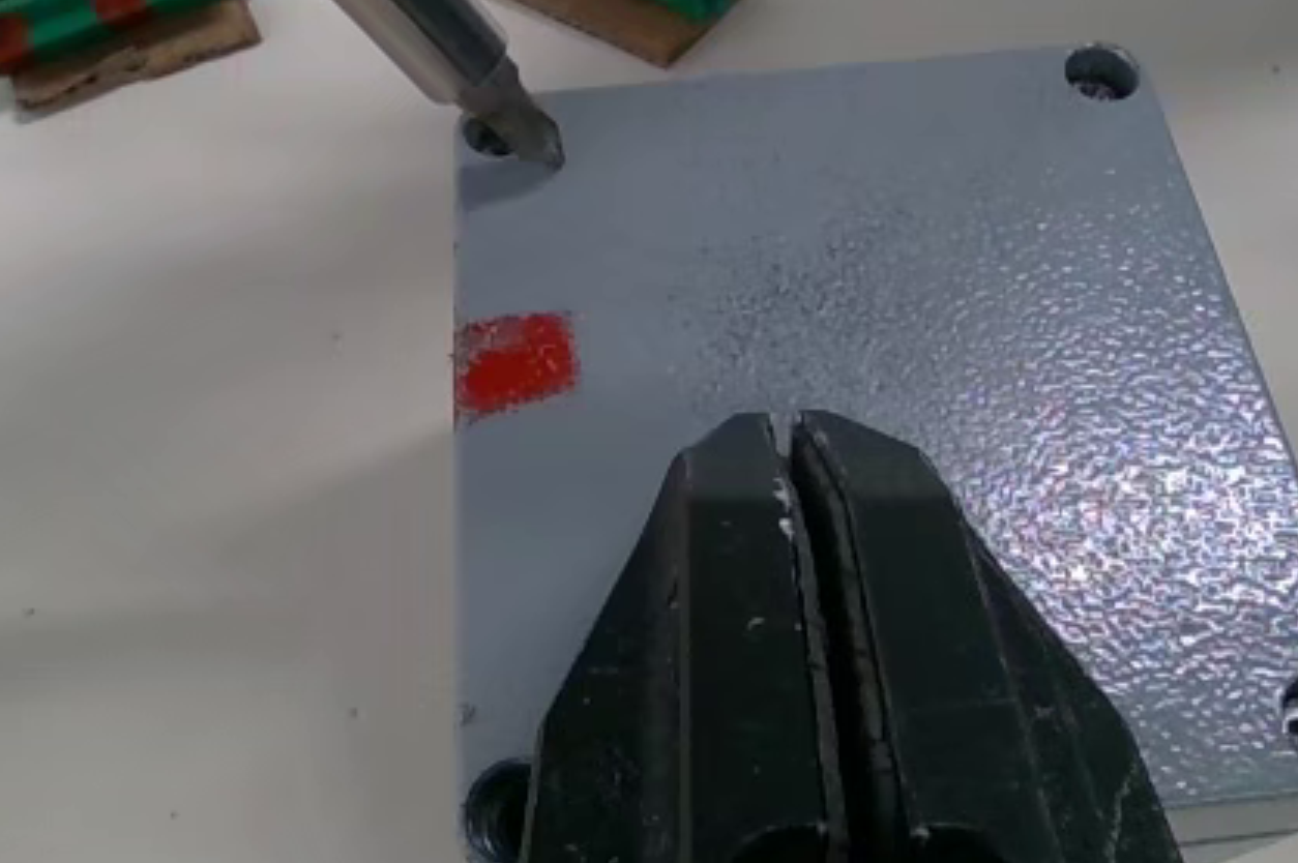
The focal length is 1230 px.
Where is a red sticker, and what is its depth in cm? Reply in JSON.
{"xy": [517, 364], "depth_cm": 10.6}
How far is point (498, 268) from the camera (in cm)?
11.1
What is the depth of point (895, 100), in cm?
12.2
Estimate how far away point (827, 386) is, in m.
0.11
